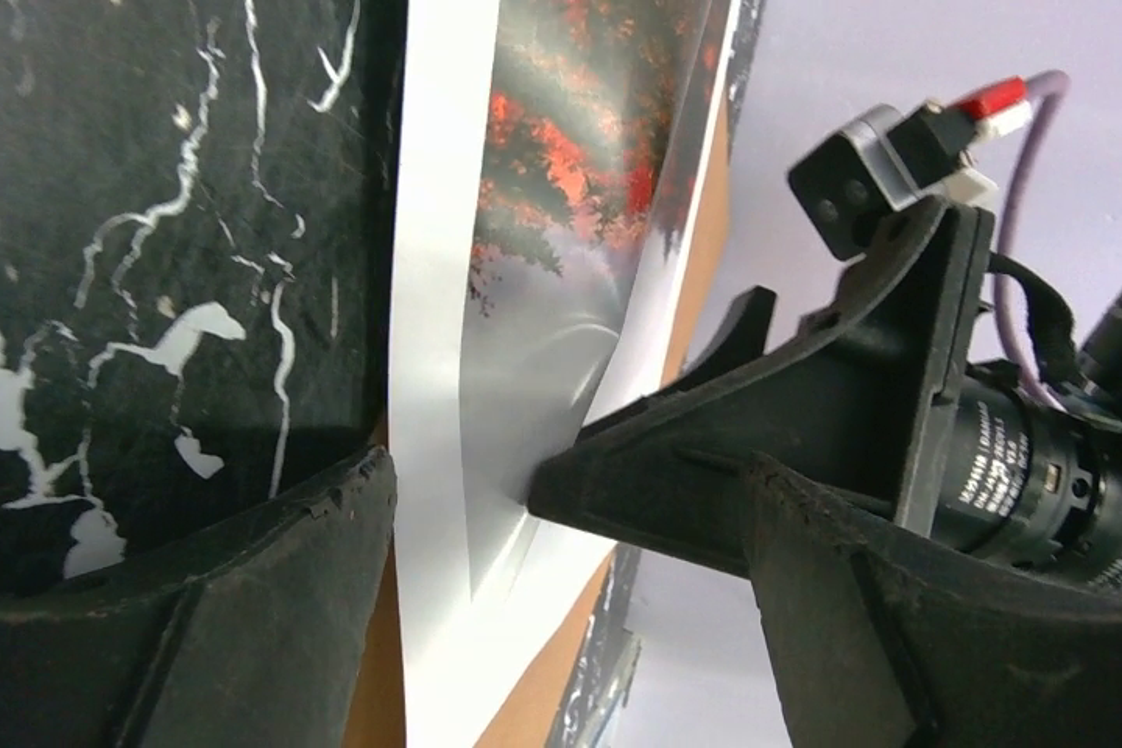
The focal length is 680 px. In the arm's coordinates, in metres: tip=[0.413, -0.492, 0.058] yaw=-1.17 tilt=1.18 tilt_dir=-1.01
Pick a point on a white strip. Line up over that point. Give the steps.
White strip: at (423, 390)
Spot straight below the gripper: (423, 415)
Error right in the image ≈ 0.003 m
Error up in the image ≈ 0.006 m
Image right, in the arm's axes = (cos(yaw), sin(yaw)) = (cos(-1.17), sin(-1.17)) = (0.390, -0.921)
Image up, in the arm's axes = (-sin(yaw), cos(yaw)) = (0.921, 0.390)
Move = error right × image right + error up × image up = 0.003 × (0.390, -0.921) + 0.006 × (0.921, 0.390) = (0.007, 0.000) m
New position = tip + move = (0.413, -0.492) + (0.007, 0.000) = (0.420, -0.492) m
Length of the move = √(0.007² + 0.000²) = 0.007 m
Lined up already (within 0.02 m)? 0.007 < 0.02, so yes
